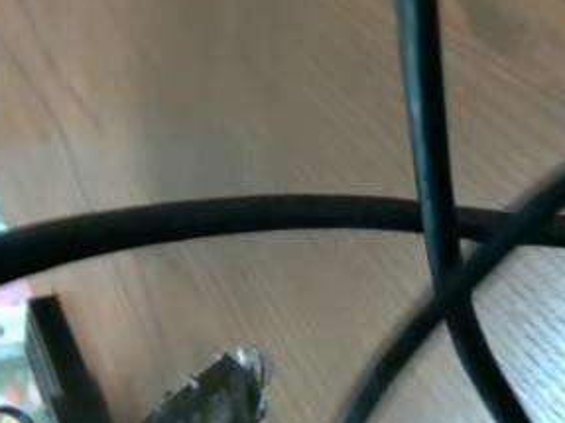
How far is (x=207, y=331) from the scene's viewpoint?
32.9cm

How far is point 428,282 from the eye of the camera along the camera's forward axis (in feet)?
0.617

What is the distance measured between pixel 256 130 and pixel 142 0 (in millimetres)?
136

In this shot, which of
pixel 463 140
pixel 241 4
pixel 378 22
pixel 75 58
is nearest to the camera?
pixel 463 140

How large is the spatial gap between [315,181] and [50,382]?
1.224 ft

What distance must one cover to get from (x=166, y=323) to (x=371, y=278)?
191 mm

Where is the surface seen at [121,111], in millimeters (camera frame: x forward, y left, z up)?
(401, 92, 60)

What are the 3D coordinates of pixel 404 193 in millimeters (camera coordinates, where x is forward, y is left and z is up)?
(193, -38, 5)

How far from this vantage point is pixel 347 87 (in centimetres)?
21.1

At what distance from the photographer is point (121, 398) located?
0.465 meters

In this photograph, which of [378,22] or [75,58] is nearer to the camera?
[378,22]

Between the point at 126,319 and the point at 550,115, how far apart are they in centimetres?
34.4

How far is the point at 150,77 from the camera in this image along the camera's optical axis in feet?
1.168

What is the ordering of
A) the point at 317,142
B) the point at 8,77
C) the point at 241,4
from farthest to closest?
the point at 8,77
the point at 241,4
the point at 317,142

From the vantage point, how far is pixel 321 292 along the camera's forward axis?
0.780 feet

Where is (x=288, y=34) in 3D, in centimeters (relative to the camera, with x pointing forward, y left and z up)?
(23.8, -0.3, 6.6)

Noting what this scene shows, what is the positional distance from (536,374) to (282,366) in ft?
0.430

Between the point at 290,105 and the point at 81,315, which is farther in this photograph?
the point at 81,315

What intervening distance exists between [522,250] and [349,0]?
0.331 ft

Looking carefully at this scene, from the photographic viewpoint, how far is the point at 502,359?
165mm

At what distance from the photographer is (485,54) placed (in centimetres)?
15.9

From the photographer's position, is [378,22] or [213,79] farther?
[213,79]

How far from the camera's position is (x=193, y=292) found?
0.338m
